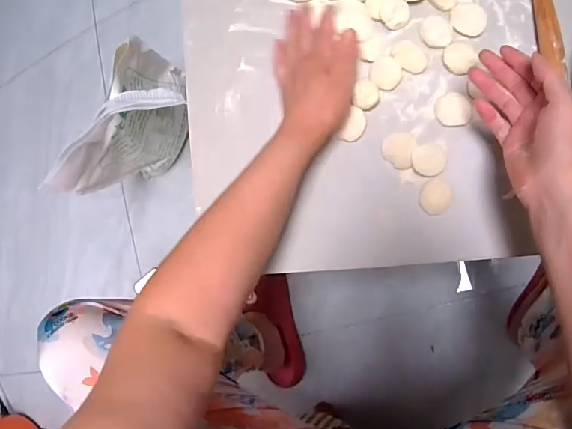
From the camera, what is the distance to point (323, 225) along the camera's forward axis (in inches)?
18.79

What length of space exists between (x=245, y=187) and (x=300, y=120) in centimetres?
8.3

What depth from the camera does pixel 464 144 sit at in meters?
0.442

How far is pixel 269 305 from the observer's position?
2.557ft

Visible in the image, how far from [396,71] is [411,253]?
0.187 m

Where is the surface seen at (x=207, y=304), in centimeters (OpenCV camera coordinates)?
(-5.9, 6.8, 34.3)

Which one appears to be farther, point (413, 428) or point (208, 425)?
point (413, 428)

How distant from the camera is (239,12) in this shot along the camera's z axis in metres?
0.516

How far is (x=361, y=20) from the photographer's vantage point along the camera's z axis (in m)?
0.458

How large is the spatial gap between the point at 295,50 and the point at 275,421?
41.4 cm

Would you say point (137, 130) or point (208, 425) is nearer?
point (208, 425)

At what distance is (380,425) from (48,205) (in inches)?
34.81

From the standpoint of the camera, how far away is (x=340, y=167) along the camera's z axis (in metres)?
0.474

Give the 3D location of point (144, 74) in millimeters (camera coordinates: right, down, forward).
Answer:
(-229, -233, 715)

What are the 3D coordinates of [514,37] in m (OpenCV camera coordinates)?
(0.245, -0.189, 0.423)

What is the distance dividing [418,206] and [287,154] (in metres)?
0.141

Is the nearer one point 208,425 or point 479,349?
point 208,425

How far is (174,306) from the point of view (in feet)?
1.105

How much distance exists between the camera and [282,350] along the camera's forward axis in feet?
2.478

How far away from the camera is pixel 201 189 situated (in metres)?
0.537

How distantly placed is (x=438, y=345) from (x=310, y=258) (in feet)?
1.366
